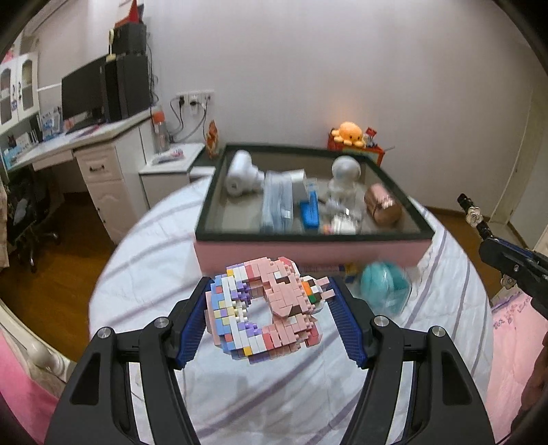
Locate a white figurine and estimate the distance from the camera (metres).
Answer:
(344, 175), 0.309 metres

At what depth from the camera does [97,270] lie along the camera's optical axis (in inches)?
37.76

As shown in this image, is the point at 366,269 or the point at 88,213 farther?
the point at 88,213

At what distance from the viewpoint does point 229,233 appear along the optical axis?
0.187 m

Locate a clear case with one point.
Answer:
(385, 288)

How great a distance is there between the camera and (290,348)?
0.082 meters

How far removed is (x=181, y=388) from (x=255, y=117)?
1.327m

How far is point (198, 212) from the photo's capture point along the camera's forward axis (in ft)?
0.964

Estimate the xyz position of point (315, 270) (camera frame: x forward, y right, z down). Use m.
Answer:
(0.212, 0.048, 0.047)

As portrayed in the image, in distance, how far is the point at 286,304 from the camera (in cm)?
9.0

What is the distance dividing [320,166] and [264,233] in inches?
10.07

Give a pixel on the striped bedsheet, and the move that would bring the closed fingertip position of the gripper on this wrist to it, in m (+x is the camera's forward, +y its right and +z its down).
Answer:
(274, 394), offset (-0.003, 0.005, 0.099)

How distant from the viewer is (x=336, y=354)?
0.156 m

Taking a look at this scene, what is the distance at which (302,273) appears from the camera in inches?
8.23

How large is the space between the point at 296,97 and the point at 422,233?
1190mm

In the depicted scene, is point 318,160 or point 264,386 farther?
point 318,160

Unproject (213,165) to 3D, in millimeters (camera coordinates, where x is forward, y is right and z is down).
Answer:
(1099, -301, -324)

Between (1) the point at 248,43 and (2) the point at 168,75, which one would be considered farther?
(2) the point at 168,75

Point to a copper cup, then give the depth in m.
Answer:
[382, 205], 0.274 m

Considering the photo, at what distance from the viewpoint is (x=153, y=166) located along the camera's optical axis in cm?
101.9

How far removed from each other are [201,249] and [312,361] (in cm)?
14.5
